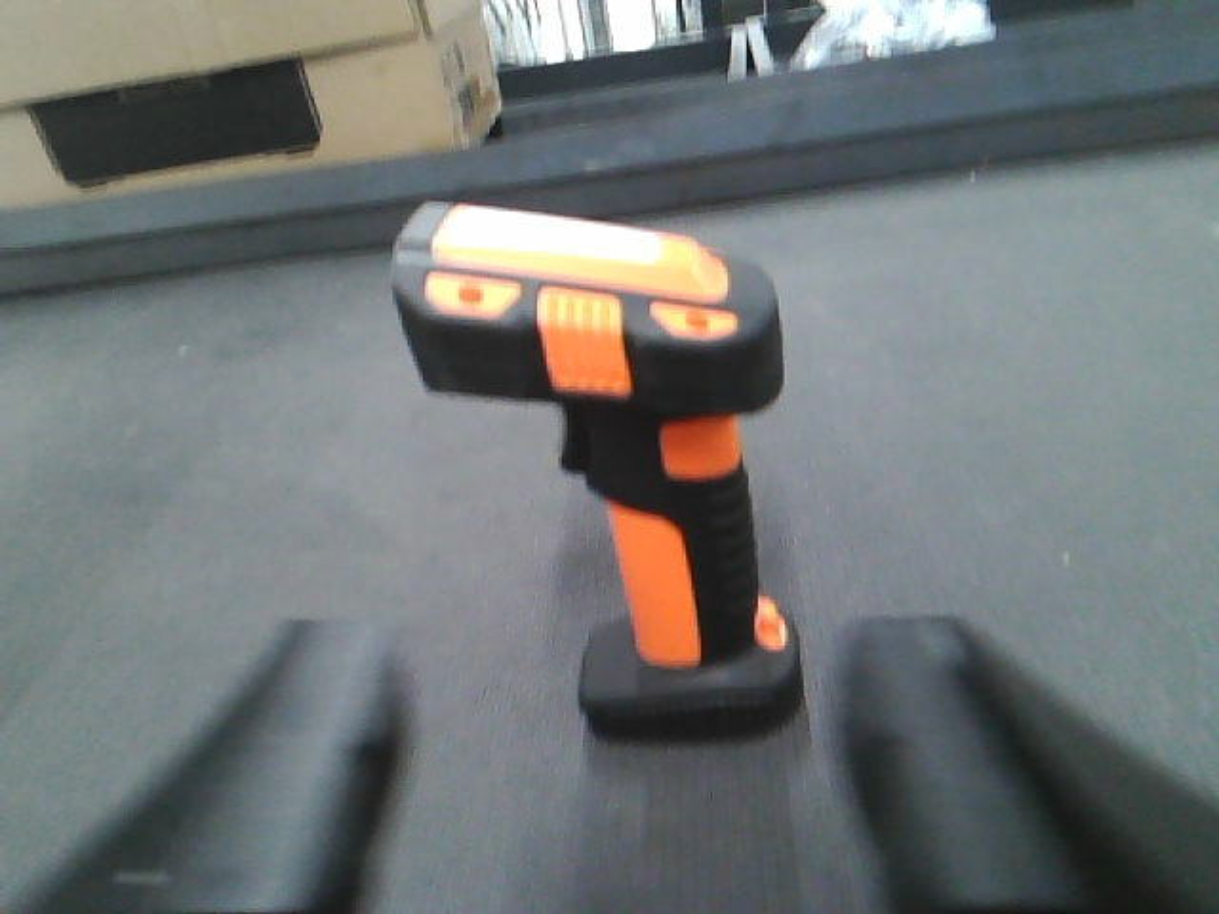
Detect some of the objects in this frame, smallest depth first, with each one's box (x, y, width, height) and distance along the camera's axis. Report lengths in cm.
- orange black handheld scanner: [392, 204, 408, 523]; 24.1 cm
- cardboard box: [0, 0, 482, 109]; 78.2 cm
- cardboard box: [0, 0, 501, 208]; 79.5 cm

